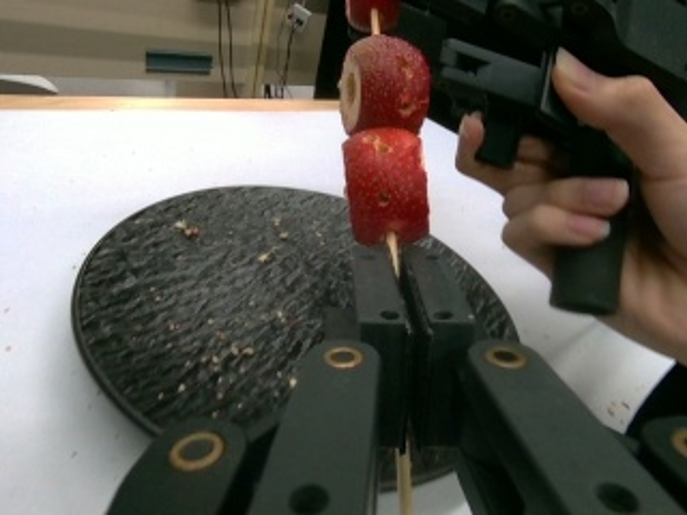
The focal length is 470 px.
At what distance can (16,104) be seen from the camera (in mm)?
393

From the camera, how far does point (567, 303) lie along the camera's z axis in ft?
0.56

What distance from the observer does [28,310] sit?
20.2 cm

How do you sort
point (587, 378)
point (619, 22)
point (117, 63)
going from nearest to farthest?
point (619, 22) → point (587, 378) → point (117, 63)

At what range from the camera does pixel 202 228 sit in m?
0.26

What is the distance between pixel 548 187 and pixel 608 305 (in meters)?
0.05

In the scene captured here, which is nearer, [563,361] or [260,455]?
[260,455]

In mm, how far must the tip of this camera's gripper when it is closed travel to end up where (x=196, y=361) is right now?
106

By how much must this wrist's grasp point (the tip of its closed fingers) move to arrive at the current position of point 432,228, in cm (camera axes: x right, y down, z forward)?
(5.9, -2.9, 25.4)

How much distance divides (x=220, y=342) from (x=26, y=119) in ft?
0.92

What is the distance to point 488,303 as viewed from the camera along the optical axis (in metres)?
0.26

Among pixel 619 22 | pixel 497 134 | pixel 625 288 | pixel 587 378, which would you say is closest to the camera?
pixel 619 22

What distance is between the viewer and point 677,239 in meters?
0.16

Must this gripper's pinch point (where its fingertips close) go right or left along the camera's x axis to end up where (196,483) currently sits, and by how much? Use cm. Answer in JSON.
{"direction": "left", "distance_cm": 2.7}

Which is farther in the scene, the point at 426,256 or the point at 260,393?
the point at 260,393

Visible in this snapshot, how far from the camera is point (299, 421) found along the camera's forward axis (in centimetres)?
5.8

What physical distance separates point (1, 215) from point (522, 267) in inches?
13.23

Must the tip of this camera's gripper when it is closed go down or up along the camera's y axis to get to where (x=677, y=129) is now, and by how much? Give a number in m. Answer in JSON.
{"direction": "up", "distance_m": 0.048}

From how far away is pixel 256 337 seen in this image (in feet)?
0.68

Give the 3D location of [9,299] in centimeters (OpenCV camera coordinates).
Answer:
(-14.8, 1.9, 20.4)

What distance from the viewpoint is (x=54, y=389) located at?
0.17m

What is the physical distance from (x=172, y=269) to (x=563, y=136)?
189mm

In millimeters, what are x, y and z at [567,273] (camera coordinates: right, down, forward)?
(83, 6, 172)

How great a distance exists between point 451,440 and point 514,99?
16.0 centimetres

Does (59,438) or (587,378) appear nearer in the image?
(59,438)

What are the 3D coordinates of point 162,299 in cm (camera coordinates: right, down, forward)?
(-8.1, 1.9, 20.8)

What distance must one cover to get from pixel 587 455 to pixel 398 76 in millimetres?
88
